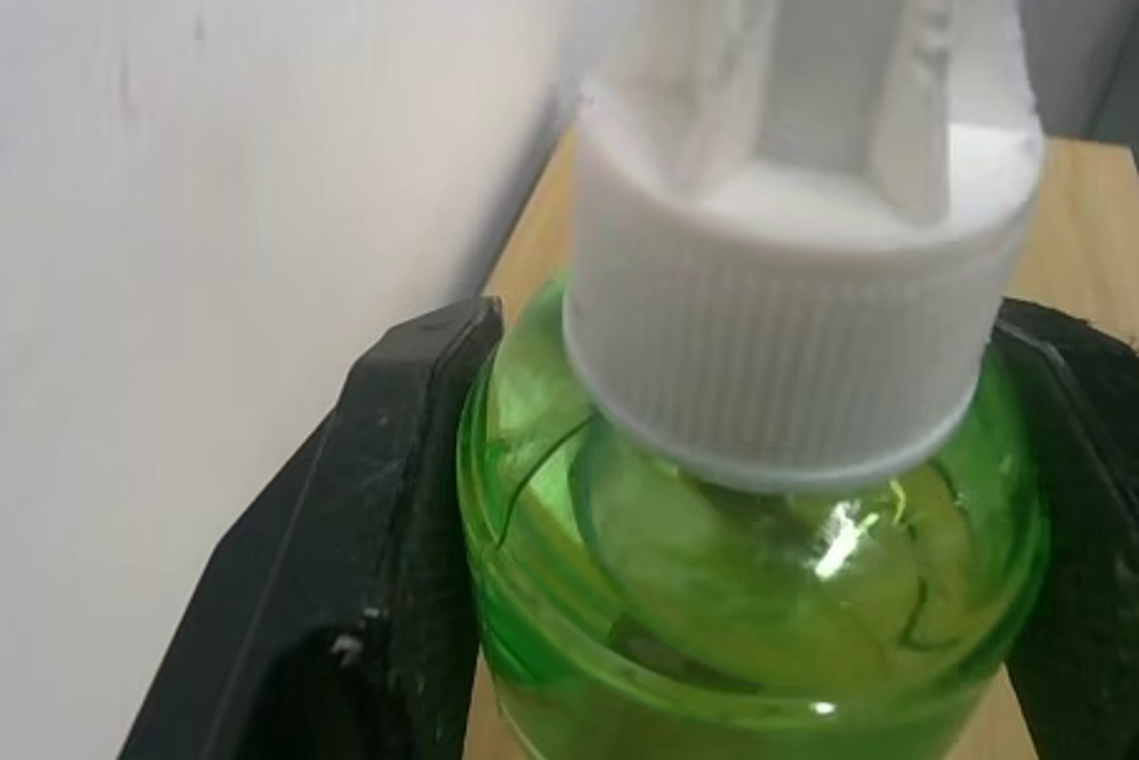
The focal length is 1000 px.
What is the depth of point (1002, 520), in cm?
6.7
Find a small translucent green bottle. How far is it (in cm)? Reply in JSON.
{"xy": [751, 605], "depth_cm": 6.2}
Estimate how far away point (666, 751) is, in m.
0.065
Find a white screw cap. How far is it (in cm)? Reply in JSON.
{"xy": [829, 116], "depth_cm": 5.7}
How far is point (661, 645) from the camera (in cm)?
6.2
